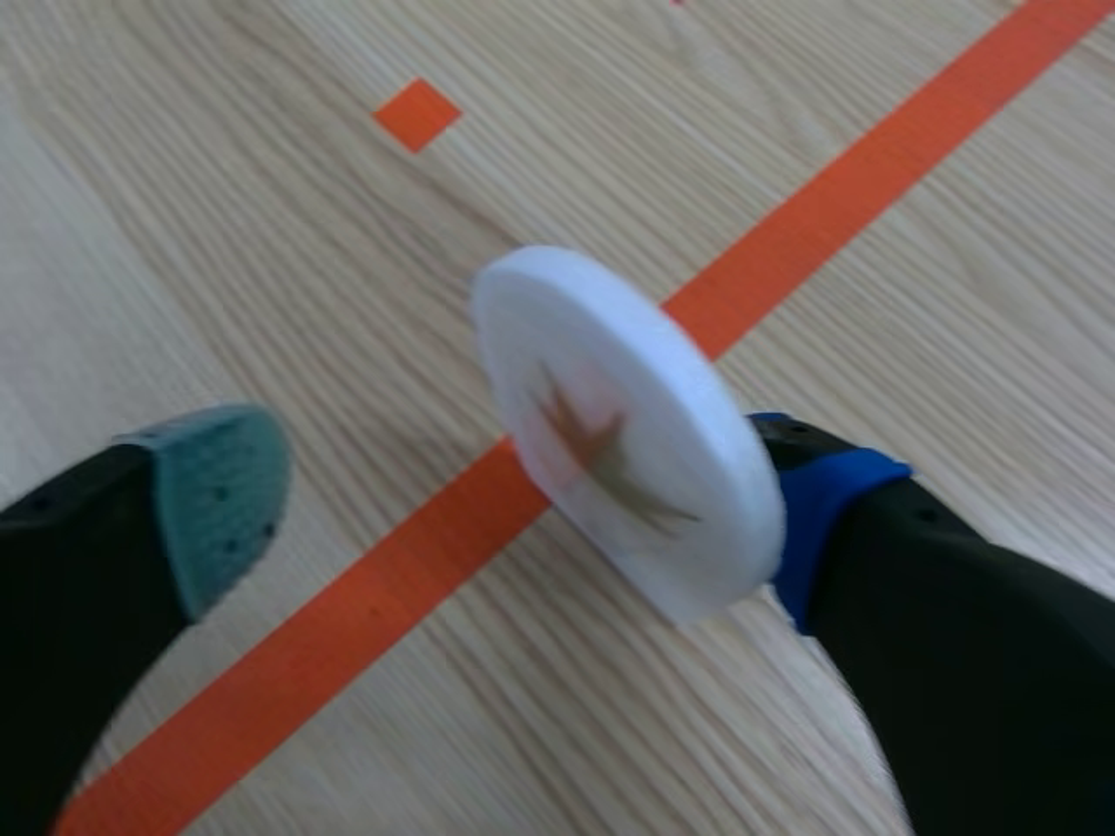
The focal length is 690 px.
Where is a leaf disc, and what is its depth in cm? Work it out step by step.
Location: (610, 462)
Endpoints: (487, 265), (761, 584)
Size in pixels = sqrt((761 - 487)^2 + (584 - 265)^2) = 421 px
Physical size: about 5.8 cm
Distance from the camera = focal length * physical size / size in pixels = 690 * 5.8 / 421 = 9.5 cm
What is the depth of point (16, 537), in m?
0.07
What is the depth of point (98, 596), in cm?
8.7
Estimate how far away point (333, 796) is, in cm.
13.8
